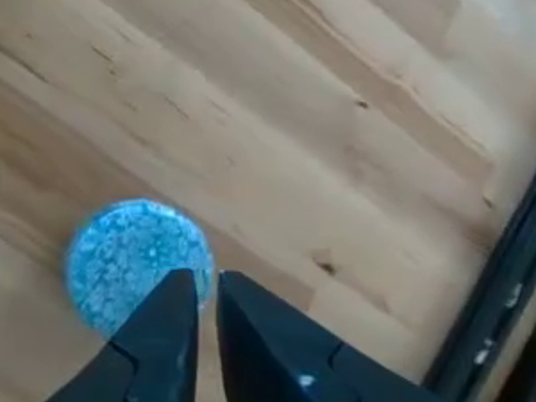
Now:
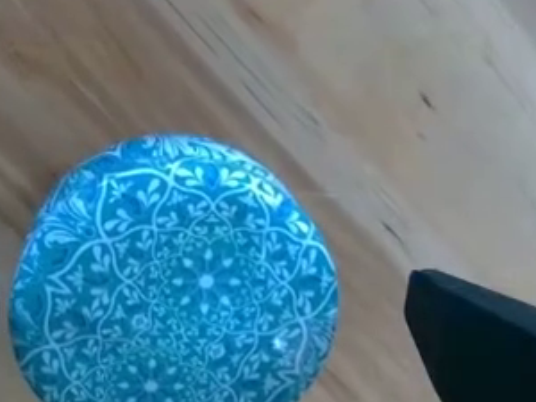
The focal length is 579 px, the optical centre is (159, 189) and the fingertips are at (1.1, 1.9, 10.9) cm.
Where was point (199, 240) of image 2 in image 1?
[145, 235]
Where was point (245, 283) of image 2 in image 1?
[169, 249]
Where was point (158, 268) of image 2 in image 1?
[131, 250]
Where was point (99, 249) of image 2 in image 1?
[106, 247]
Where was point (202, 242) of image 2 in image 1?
[147, 235]
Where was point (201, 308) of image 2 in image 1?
[153, 264]
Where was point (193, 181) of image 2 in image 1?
[138, 211]
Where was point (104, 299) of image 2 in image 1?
[112, 269]
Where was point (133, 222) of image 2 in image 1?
[117, 232]
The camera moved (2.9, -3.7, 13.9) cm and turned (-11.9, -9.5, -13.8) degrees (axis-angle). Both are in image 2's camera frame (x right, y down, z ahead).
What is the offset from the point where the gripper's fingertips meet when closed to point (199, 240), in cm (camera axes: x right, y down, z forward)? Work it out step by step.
Same point in image 1: (145, 235)
Lens distortion: small
Corrected for the turn = (145, 235) rotated by (11.9, 9.5, 13.8) degrees = (245, 122)
Shift in y = 122 - 240 = -118 px
Pixels from centre = 122 - 189 = -67 px
Depth = (focal length · move down - pixels from centre · move ahead) / shift = (579 · (-3.7) - (-67) · 13.9) / (-118) = (-2142.3 - (-931.3)) / (-118) = -1211 / (-118) = 10.3 cm
Right of the camera = (x - centre x) · depth / focal length = (199 - 159) · 10.3 / 579 = 0.7 cm
Down from the camera = (y - centre y) · depth / focal length = (240 - 189) · 10.3 / 579 = 0.9 cm
From the fingertips = (right, down, depth) - fingertips = (0.7, 0.9, 10.3) - (1.1, 1.9, 10.9) = (-0.4, -1.0, -0.6) cm
Between the fingers? maybe
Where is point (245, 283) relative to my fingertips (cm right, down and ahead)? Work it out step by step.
Same point in image 1: (169, 249)
Lens distortion: small
Corrected for the turn = (169, 249) rotated by (11.9, 9.5, 13.8) degrees = (265, 142)
Shift in y = 142 - 283 = -141 px
Pixels from centre = 142 - 189 = -47 px
Depth = (focal length · move down - pixels from centre · move ahead) / shift = (579 · (-3.7) - (-47) · 13.9) / (-141) = (-2142.3 - (-653.3)) / (-141) = -1489 / (-141) = 10.6 cm
Right of the camera = (x - centre x) · depth / focal length = (245 - 159) · 10.6 / 579 = 1.6 cm
Down from the camera = (y - centre y) · depth / focal length = (283 - 189) · 10.6 / 579 = 1.7 cm
From the fingertips = (right, down, depth) - fingertips = (1.6, 1.7, 10.6) - (1.1, 1.9, 10.9) = (0.5, -0.2, -0.3) cm
Between the fingers? yes
